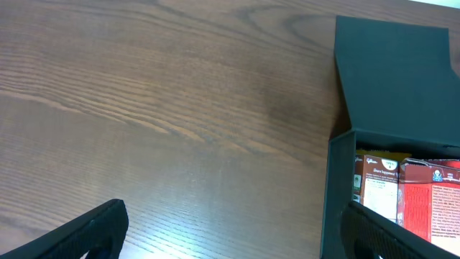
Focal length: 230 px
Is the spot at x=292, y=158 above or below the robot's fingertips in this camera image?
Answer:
above
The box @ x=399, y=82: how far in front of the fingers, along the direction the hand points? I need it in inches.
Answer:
11.4 inches
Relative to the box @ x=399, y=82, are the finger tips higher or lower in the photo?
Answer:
lower
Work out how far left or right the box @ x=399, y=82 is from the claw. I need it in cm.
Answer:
26.4 centimeters right
